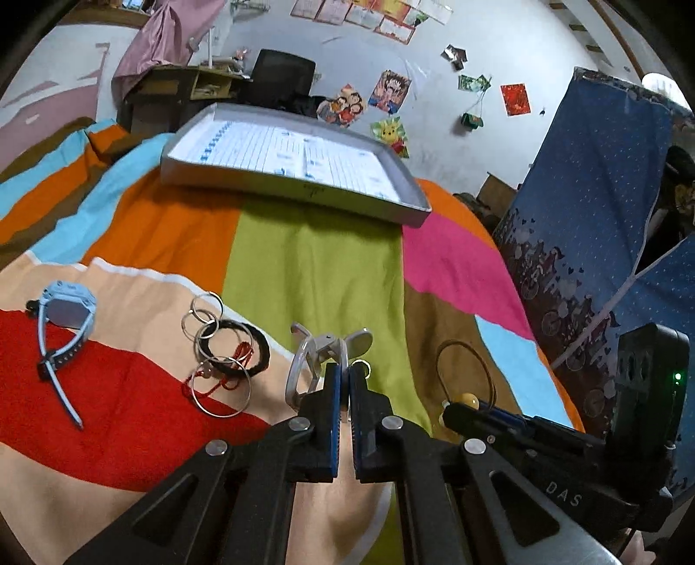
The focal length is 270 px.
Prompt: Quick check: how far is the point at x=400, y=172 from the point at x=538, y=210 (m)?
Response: 0.957

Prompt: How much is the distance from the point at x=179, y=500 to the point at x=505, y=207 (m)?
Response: 1.688

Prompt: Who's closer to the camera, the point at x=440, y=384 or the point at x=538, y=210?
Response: point at x=440, y=384

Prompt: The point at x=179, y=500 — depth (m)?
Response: 0.044

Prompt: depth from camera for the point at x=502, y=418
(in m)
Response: 0.149

